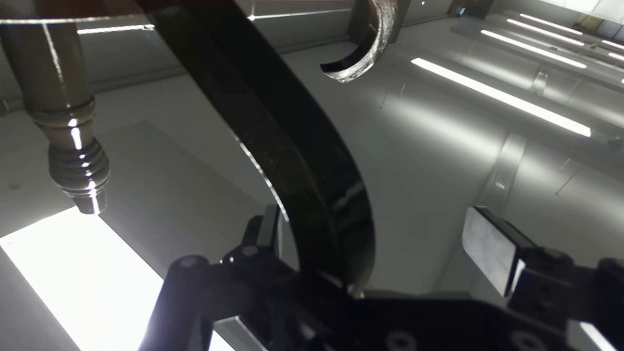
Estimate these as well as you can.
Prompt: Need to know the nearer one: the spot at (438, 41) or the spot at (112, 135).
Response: spot at (112, 135)

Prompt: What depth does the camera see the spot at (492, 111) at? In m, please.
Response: 2.58

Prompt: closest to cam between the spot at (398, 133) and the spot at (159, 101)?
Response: spot at (159, 101)

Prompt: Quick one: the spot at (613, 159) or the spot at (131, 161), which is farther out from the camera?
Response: spot at (613, 159)

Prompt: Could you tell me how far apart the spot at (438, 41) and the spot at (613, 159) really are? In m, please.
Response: 3.66

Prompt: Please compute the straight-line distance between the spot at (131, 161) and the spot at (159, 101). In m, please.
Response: 1.39

